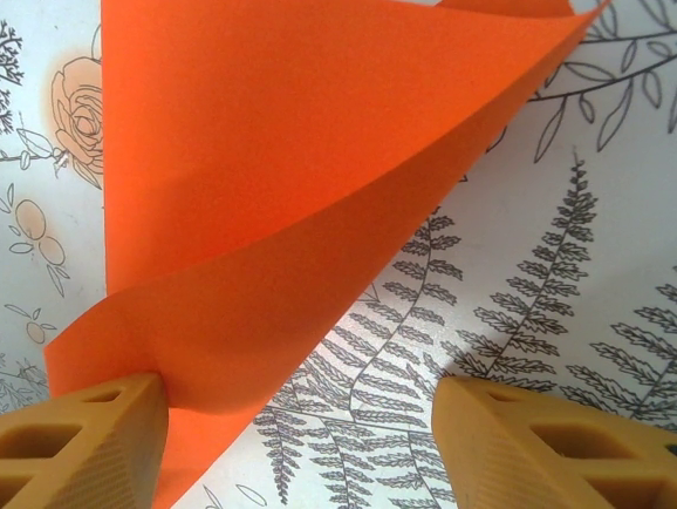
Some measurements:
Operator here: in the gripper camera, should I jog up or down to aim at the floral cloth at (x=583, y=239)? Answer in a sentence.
That's a move up.
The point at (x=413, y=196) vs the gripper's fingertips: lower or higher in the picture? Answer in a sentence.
The point at (x=413, y=196) is higher in the picture.
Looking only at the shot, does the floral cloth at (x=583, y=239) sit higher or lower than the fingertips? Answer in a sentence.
In the shot, the floral cloth at (x=583, y=239) appears higher than the fingertips.
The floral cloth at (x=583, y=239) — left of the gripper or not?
No
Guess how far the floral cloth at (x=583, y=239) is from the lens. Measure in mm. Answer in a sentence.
The camera is 70 mm from the floral cloth at (x=583, y=239).
